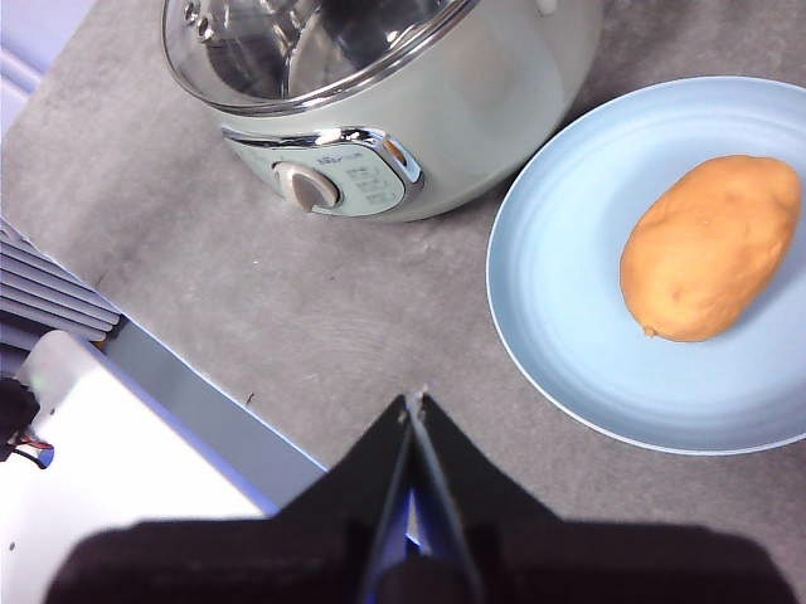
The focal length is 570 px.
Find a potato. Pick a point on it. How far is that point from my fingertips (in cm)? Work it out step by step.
Where the fingertips would meet: at (412, 409), depth: about 13.4 cm
Potato: at (709, 246), depth: about 24.4 cm
Forward = object depth - fingertip depth = 24.4 - 13.4 = 11.0 cm
Right of the fingertips: about 12.7 cm
Down from the fingertips: about -4.9 cm
Total distance = sqrt(forward^2 + right^2 + down^2) = sqrt(11.0^2 + 12.7^2 + (-4.9)^2) = 17.5 cm
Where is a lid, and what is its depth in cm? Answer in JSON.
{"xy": [247, 55], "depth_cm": 37.7}
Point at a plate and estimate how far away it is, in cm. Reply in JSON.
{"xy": [723, 395], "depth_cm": 27.2}
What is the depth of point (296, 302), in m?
0.409
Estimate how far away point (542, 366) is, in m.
0.303
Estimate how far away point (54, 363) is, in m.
0.493
